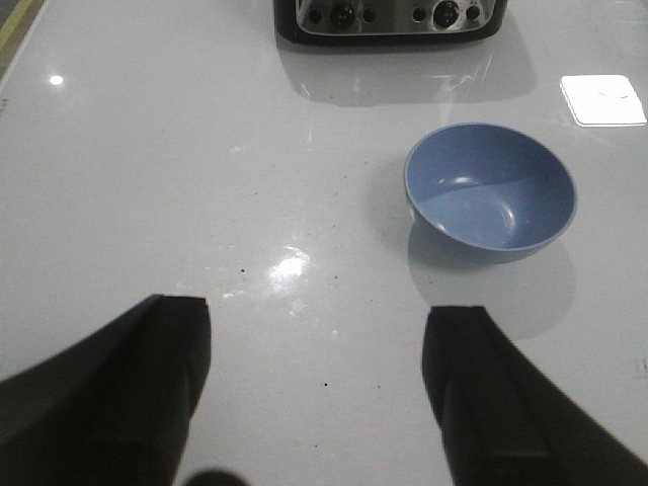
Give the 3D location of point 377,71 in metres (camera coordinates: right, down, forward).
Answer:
(0.060, -0.171, 0.572)

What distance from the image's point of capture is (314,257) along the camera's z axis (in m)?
0.423

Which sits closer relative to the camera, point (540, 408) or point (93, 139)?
point (540, 408)

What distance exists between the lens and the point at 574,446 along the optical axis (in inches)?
2.79

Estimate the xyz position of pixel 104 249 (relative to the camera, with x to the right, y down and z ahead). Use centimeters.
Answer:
(-18.9, 2.5, 42.9)

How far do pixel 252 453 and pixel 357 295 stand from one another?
139 mm

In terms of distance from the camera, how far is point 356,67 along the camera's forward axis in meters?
0.576

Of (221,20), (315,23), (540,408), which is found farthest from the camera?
(221,20)

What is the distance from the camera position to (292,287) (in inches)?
15.98

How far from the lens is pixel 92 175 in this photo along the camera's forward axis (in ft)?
1.572

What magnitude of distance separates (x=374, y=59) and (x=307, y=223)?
249mm

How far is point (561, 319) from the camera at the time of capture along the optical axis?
1.276 ft

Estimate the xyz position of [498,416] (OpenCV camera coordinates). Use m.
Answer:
(0.027, 0.030, 0.077)

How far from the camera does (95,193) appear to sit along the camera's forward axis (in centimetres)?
46.6

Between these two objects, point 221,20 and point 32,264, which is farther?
point 221,20

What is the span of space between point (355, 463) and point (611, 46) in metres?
0.556

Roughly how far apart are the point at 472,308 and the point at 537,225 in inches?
13.33

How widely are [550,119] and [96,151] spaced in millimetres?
465

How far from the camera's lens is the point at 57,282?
0.410m

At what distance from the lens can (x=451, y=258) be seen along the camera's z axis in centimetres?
42.3

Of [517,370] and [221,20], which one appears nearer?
[517,370]

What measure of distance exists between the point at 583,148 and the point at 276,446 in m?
0.400

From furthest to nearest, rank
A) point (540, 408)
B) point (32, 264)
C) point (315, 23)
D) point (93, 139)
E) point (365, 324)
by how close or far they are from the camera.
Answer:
point (315, 23)
point (93, 139)
point (32, 264)
point (365, 324)
point (540, 408)
